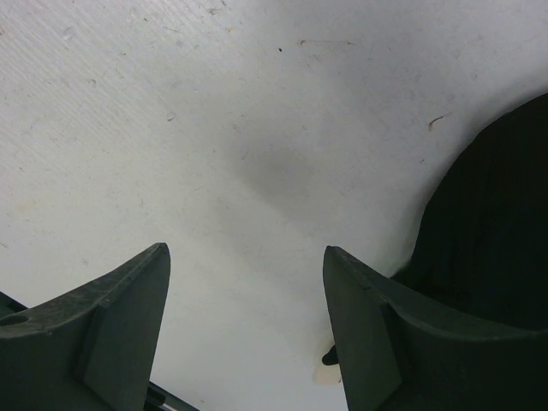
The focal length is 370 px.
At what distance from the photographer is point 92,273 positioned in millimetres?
249

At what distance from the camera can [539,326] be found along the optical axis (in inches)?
8.32

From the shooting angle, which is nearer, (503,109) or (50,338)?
(50,338)

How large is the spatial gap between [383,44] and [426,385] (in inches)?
4.83

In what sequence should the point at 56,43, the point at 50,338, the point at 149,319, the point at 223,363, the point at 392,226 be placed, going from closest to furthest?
the point at 50,338, the point at 149,319, the point at 56,43, the point at 392,226, the point at 223,363

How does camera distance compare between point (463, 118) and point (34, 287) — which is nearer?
point (463, 118)

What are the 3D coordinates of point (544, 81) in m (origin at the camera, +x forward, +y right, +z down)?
(0.147, 0.104, -0.048)

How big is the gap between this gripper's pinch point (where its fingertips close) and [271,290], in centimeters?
9.9

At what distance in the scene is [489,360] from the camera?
51mm

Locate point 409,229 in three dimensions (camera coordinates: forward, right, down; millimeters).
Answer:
(199, 71, 13)

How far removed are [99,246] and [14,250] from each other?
0.221ft

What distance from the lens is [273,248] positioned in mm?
217

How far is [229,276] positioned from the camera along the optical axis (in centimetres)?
23.6

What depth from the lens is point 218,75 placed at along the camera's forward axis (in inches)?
6.17

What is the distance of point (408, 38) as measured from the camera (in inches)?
5.57

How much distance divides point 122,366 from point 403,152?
0.464 ft

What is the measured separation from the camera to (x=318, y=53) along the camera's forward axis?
0.484 feet

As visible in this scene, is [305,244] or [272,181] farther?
[305,244]

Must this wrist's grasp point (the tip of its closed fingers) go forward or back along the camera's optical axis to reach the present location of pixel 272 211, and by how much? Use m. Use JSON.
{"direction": "forward", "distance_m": 0.051}

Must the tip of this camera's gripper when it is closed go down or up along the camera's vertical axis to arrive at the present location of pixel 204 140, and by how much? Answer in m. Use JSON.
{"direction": "up", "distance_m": 0.049}

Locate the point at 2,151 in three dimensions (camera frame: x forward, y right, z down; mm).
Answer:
(191, -147, -30)

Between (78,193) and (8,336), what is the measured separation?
6.85 inches

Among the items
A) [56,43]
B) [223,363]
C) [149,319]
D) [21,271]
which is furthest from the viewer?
[223,363]

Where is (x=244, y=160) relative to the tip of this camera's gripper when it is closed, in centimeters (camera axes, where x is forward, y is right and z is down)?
(3.3, -0.3, -4.0)

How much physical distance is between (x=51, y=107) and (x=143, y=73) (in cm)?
5.3

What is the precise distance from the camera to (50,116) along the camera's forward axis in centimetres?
17.5

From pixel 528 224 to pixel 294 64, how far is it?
13.2 cm
